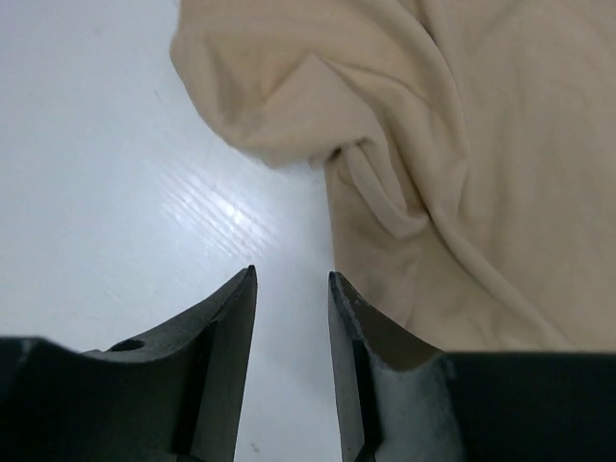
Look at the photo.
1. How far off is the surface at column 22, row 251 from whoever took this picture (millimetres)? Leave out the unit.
270
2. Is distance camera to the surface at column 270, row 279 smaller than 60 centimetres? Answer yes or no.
Yes
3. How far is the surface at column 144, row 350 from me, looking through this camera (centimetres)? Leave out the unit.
7.0
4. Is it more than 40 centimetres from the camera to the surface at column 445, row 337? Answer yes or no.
No
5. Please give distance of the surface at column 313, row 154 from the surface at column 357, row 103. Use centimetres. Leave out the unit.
4.1
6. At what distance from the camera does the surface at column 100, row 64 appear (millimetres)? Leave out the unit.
241
